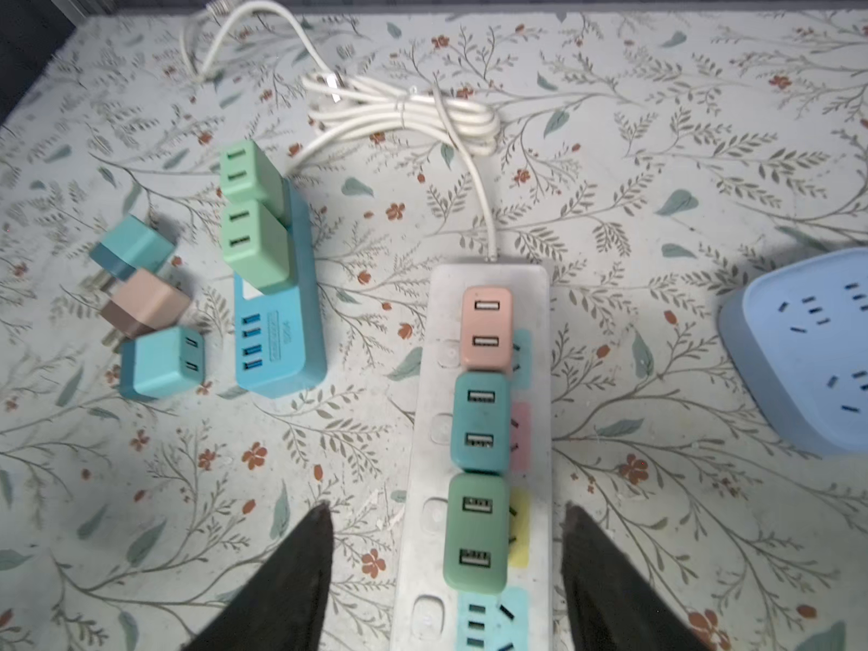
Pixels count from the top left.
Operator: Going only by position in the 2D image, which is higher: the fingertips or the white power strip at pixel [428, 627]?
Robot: In the 2D image, the fingertips appear higher than the white power strip at pixel [428, 627].
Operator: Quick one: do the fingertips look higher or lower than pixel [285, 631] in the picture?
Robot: In the picture, the fingertips appear higher than pixel [285, 631].
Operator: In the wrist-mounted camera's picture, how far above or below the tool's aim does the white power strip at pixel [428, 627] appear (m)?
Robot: Estimate: 0.119 m down.
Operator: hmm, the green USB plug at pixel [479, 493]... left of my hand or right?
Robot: Looks like right.
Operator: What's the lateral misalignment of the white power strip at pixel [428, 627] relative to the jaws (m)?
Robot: From here, 0.007 m left.
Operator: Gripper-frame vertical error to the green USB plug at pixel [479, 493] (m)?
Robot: It's 0.045 m down.
